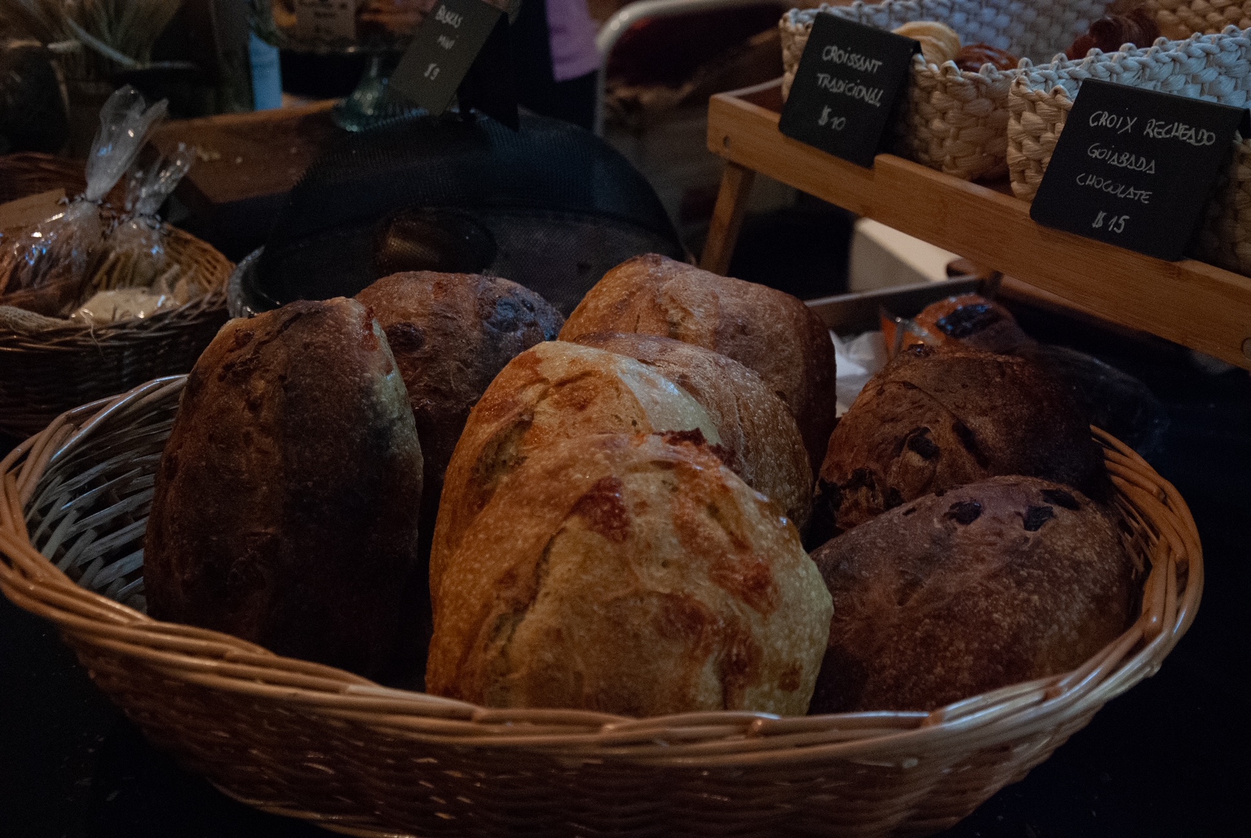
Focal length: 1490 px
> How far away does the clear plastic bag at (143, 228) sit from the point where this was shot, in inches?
Its depth is about 43.9 inches.
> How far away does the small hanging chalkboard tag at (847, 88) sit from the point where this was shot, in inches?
Its depth is about 35.8 inches.
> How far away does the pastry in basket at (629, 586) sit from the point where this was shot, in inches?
Its depth is about 25.4 inches.
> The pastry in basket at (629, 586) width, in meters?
Something like 0.169 meters.
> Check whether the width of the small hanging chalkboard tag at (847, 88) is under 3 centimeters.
no
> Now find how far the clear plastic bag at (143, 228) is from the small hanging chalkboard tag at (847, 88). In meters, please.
About 0.539 meters.
